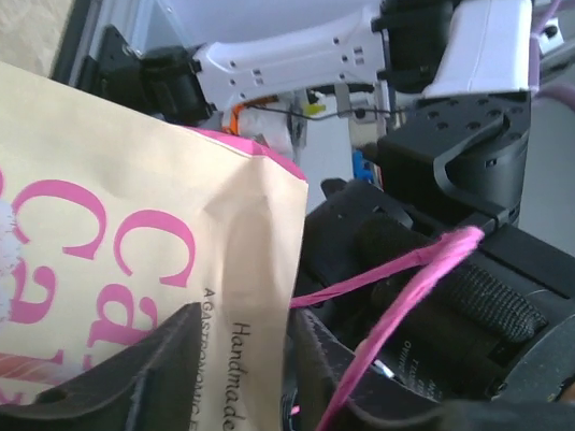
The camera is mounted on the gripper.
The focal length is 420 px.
the tan paper bag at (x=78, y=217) horizontal offset from tool tip	49 millimetres to the left.
fingers to the tan paper bag forward along the gripper's pointing direction	10 millimetres.
